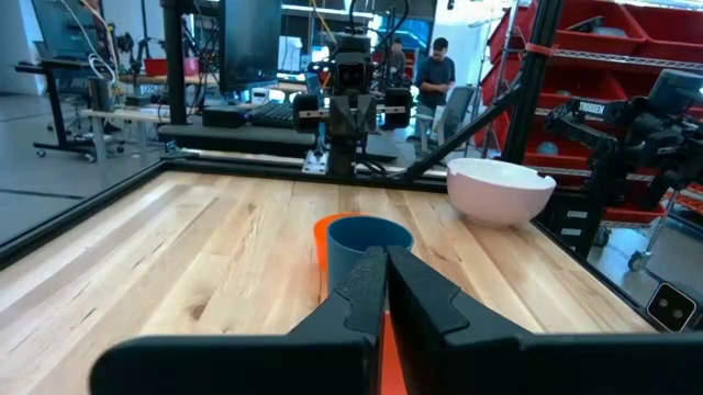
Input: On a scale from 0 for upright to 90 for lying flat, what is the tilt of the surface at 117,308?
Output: about 90 deg
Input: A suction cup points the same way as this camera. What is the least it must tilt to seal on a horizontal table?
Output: about 69 deg
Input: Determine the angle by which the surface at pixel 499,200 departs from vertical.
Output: about 12 deg
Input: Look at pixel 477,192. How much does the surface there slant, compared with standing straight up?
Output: about 11 deg
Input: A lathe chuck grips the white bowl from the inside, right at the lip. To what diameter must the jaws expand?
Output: about 0.158 metres
